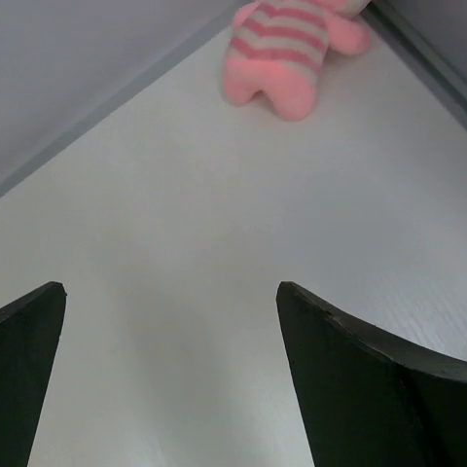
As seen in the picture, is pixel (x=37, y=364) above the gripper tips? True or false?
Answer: False.
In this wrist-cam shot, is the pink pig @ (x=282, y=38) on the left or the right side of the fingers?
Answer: Pretty sure it's right.
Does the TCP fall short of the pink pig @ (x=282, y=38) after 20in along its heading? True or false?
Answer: false
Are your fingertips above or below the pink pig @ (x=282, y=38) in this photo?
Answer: The fingertips appear below the pink pig @ (x=282, y=38) in the photo.
